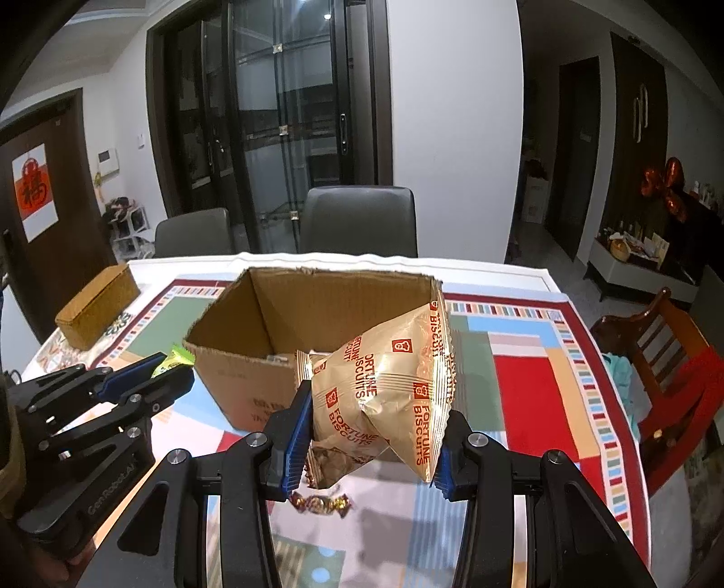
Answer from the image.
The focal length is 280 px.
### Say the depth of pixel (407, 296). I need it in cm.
31.0

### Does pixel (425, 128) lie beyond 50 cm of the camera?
Yes.

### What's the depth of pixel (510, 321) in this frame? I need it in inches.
17.8

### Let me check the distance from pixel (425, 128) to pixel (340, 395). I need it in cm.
126.8

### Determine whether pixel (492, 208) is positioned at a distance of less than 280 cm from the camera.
Yes.

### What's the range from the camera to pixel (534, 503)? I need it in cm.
5.7

